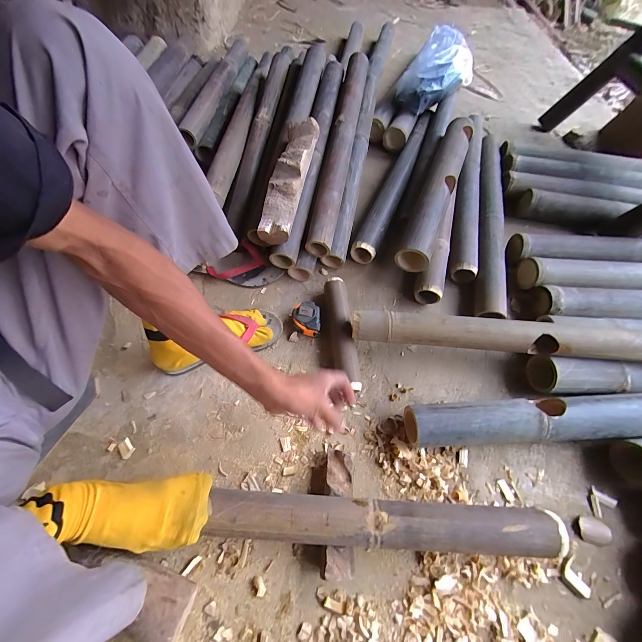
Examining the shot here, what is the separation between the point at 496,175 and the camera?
761 mm

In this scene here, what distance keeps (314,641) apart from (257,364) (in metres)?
0.385

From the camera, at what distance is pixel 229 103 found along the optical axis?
0.951 meters

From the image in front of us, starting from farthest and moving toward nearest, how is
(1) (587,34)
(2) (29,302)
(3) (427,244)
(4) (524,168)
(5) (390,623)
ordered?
(1) (587,34), (4) (524,168), (3) (427,244), (5) (390,623), (2) (29,302)

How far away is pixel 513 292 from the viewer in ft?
2.245

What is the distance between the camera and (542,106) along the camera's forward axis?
0.973 m

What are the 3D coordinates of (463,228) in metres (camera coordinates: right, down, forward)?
(0.332, -0.214, 0.691)

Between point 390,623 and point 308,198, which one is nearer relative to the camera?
point 390,623

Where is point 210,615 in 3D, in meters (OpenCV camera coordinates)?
(-0.150, 0.399, 0.403)

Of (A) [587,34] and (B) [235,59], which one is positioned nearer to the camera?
(B) [235,59]

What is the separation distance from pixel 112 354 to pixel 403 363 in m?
0.567

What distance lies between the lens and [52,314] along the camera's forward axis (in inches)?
13.02

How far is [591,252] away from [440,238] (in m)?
0.314

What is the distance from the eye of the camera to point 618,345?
49.1 cm

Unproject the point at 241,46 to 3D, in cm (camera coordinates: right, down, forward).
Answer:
(-29.4, -100.7, 109.3)

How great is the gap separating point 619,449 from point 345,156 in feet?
2.471

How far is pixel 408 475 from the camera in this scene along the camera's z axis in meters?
0.488

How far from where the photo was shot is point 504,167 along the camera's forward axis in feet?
2.494

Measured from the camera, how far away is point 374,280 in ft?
2.244

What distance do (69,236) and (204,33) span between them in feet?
5.257

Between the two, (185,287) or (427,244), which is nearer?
(185,287)

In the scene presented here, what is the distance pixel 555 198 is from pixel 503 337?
43.5cm

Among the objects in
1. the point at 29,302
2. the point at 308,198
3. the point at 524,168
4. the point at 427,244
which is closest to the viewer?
the point at 29,302
